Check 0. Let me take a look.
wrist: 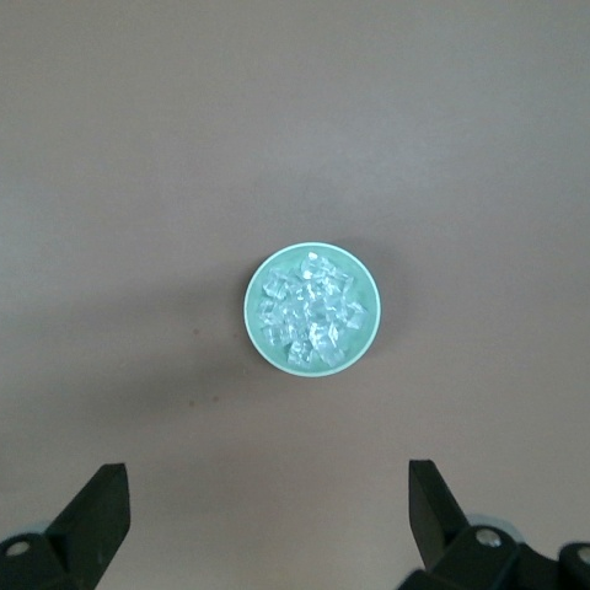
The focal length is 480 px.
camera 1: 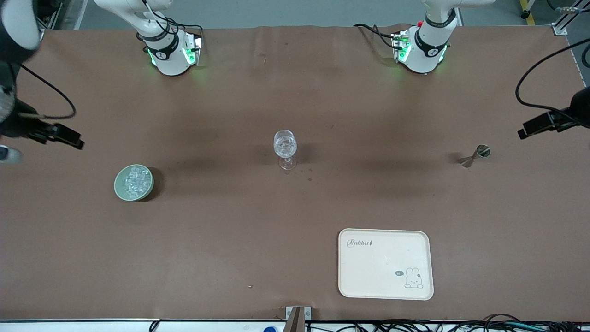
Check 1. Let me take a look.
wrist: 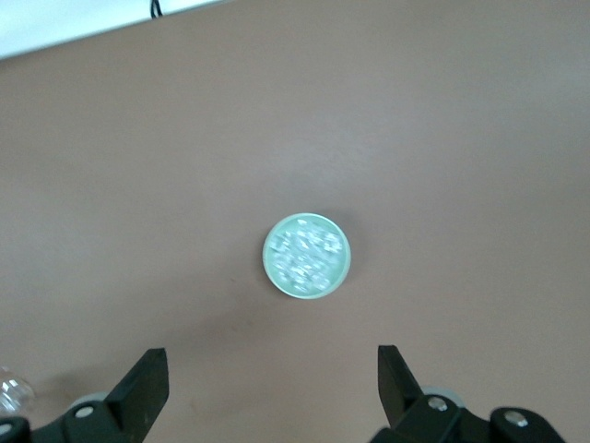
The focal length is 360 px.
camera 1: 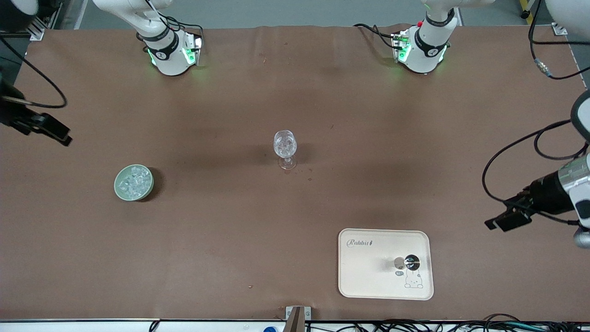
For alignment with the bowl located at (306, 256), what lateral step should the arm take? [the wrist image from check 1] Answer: right by 3.0 cm
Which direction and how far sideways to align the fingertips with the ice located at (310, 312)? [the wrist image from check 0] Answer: right by 2.4 cm
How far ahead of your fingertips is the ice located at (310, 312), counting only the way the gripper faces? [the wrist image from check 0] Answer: about 32.6 cm
